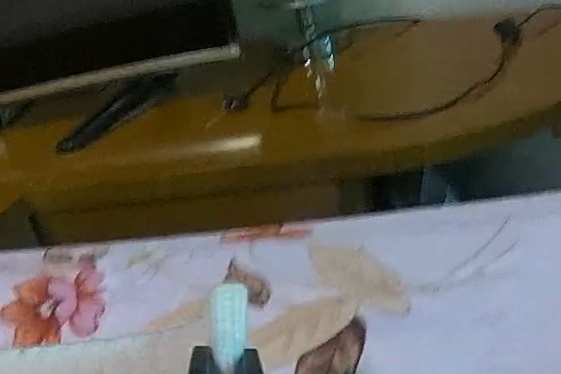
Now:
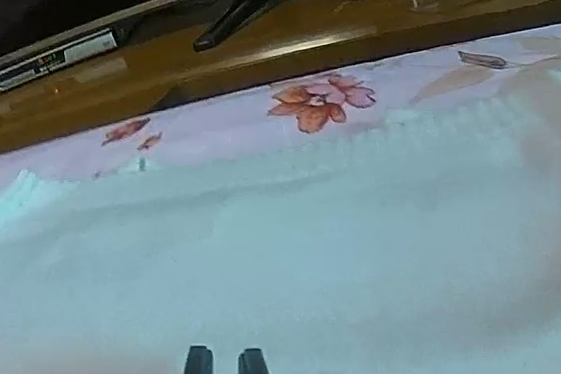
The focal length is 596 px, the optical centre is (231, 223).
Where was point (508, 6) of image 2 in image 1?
[399, 138]
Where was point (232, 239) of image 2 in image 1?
out of view
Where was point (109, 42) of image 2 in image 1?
out of view
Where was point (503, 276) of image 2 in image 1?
out of view
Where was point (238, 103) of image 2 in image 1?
out of view
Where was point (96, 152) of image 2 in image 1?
out of view
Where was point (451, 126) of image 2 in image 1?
out of view
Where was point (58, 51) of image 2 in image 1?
out of view
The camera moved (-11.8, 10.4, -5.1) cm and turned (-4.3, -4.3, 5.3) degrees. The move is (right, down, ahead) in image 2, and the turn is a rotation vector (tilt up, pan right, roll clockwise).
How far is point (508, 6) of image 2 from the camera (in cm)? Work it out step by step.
Same point in image 1: (399, 138)
Lens distortion: too large to triangulate
Depth ≈ 58.2 cm
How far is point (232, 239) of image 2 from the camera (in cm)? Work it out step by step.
Same point in image 1: out of view, so can't triangulate
Depth ≈ 27.4 cm
